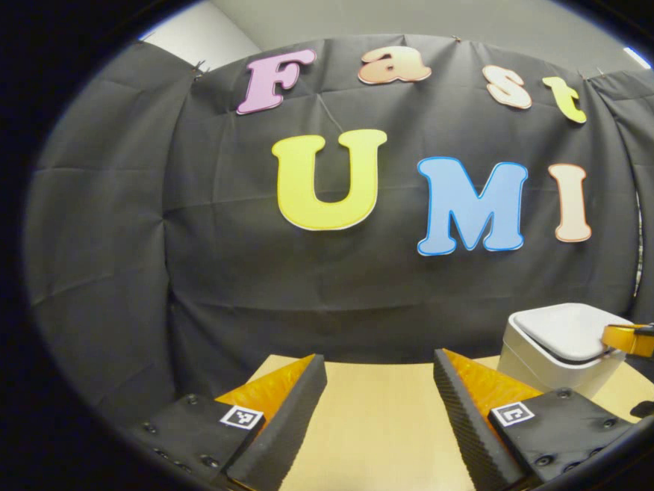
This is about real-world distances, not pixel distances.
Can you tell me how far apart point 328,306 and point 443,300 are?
42.7 cm

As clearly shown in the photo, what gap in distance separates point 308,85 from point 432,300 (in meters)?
1.134

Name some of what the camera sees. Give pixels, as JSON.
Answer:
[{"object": "bin", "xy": [556, 349]}]

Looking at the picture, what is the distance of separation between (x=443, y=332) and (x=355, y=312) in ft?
1.168

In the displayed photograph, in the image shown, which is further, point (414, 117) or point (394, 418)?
point (414, 117)

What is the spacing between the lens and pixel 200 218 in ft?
3.026

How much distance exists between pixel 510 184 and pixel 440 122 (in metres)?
0.386

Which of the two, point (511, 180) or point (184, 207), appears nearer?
point (511, 180)

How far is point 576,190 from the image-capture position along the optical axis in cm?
55.1

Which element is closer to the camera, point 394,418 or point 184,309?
point 394,418

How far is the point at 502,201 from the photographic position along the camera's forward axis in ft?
2.277

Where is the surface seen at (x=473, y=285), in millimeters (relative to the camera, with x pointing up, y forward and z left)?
(-172, 747, -533)

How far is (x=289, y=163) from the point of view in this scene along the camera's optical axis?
0.849 meters

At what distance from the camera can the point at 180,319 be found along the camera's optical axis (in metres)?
1.002

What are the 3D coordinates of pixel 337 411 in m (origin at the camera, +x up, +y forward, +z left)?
(-0.535, 0.531, 0.003)

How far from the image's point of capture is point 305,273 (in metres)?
0.876

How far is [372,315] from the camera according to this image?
0.840 meters

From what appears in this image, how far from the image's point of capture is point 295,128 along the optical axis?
833mm
